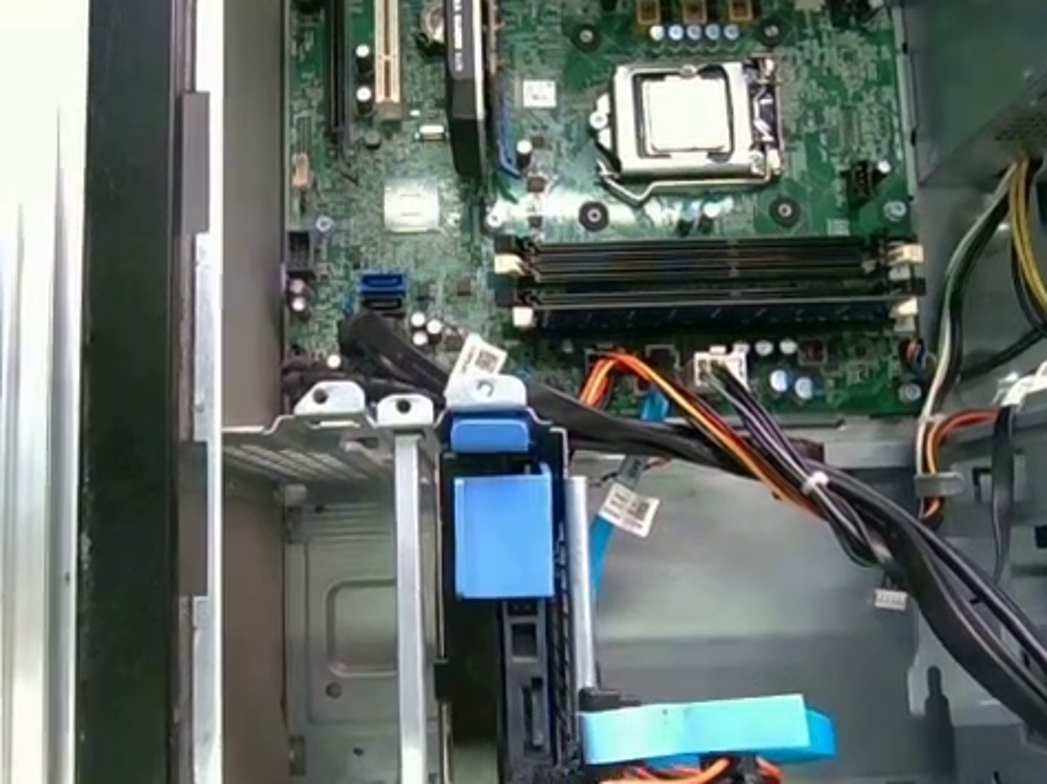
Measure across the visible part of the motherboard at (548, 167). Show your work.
Actual size ≈ 24.4 cm
Edges: (290, 167), (911, 167)
Size in the image = 911 − 290 = 621 px
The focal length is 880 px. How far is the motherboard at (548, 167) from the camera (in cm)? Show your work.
Depth = focal length × actual size ÷ size in the image = 880 × 24.4 ÷ 621 = 34.6 cm
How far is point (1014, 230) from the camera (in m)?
0.319
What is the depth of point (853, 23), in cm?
34.8
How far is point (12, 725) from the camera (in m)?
0.337
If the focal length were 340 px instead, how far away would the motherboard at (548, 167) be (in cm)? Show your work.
Depth = focal length × actual size ÷ size in the image = 340 × 24.4 ÷ 621 = 13.4 cm
